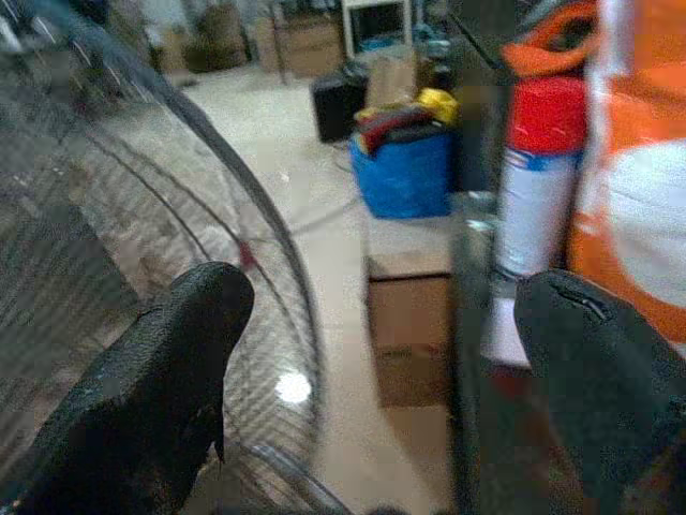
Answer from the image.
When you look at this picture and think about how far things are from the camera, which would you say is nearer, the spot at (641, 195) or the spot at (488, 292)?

The spot at (641, 195) is closer.

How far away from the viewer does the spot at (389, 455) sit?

Estimated at 0.929 m.

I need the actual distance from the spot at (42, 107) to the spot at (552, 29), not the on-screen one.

Approximately 0.350 m.

